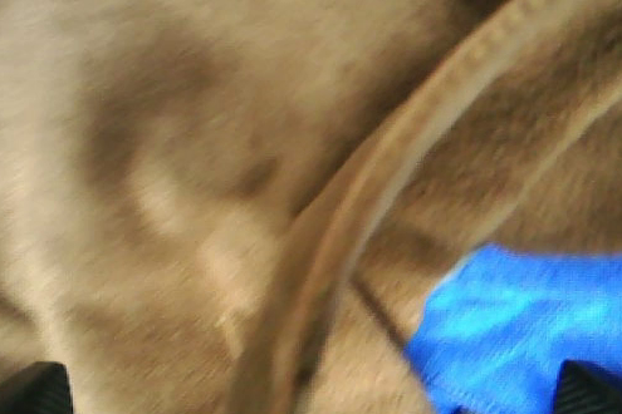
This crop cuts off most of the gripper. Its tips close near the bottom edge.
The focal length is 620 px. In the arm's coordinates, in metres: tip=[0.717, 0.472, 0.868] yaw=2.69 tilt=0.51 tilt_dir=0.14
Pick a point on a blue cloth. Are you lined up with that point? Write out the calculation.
Blue cloth: at (567, 323)
Where the gripper would land: (312, 406)
Error right in the picture ≈ 0.045 m
Error up in the picture ≈ -0.018 m (measured parallel to the ground, though from here the point appears above the landing spot)
Picture right, in the arm's axes = (cos(yaw), sin(yaw)) = (cos(2.69), sin(2.69)) = (-0.900, 0.436)
Picture up, in the arm's axes = (-sin(yaw), cos(yaw)) = (-0.436, -0.900)
Move = error right × picture right + error up × picture up = 0.045 × (-0.900, 0.436) + (-0.018) × (-0.436, -0.900) = (-0.033, 0.036) m
Goal = tip + move = (0.717, 0.472) + (-0.033, 0.036) = (0.684, 0.508) m
Length of the move = √((-0.033)² + 0.036²) = 0.049 m
Lined up (within 0.02 m)? 0.049 ≥ 0.02, so no
